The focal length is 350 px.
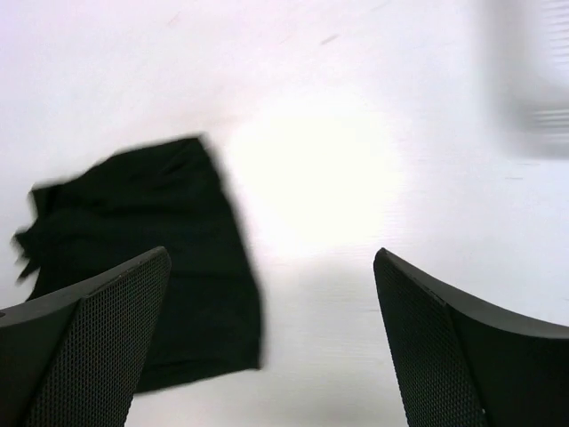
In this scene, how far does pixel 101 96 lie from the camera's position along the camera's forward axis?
0.45 m

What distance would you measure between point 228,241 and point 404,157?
21.9cm

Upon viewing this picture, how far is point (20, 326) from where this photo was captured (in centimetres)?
6.9

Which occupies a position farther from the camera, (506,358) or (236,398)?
(236,398)

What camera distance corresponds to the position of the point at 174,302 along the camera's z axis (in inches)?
15.68

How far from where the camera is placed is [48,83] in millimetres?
464

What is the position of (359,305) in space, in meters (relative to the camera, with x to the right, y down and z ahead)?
(0.082, 0.095, 0.380)

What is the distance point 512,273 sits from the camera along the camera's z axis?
363 millimetres

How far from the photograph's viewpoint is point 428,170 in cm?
38.4

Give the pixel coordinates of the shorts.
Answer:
[151,240]

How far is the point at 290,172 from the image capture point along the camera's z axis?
1.328 feet

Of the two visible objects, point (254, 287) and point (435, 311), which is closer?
point (435, 311)

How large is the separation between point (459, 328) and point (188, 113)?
416mm

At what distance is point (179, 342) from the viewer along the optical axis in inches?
15.55

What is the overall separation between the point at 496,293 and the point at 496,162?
141 mm

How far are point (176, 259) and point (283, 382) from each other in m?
0.18

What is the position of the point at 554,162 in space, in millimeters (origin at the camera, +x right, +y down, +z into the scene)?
(289, -60, 368)

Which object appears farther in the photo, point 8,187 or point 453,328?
point 8,187
